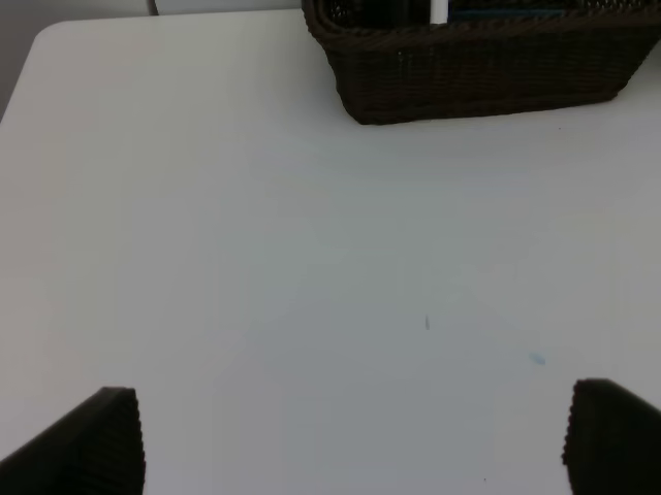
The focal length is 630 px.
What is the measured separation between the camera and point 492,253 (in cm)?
45.0

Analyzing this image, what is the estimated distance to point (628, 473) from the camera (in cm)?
9.3

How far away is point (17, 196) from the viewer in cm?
49.5

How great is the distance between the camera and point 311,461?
37.0 cm

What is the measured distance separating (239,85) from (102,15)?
7.65 inches

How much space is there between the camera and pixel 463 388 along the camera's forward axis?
1.290 feet

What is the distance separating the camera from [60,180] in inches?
19.77

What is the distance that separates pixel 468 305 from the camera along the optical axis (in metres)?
0.426

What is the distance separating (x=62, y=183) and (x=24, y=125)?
0.268ft

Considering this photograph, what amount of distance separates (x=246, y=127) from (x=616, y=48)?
293 mm

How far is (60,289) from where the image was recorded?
444mm

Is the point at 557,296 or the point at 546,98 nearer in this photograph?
the point at 557,296

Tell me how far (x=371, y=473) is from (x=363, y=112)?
281 mm

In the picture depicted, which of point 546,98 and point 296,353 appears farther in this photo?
point 546,98

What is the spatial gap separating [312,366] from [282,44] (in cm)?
32.6

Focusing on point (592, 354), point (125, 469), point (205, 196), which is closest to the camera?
point (125, 469)

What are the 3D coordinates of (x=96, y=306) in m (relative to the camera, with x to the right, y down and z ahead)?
(-0.161, 0.042, 0.435)

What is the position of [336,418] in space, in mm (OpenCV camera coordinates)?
(4, 106, 385)

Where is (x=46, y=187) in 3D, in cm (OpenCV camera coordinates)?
(-22.3, -4.6, 49.9)

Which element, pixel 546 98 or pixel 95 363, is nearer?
pixel 95 363

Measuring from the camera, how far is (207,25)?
0.610m

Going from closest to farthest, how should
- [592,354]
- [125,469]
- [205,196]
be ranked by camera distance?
[125,469] < [592,354] < [205,196]

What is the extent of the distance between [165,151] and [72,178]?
0.075 m
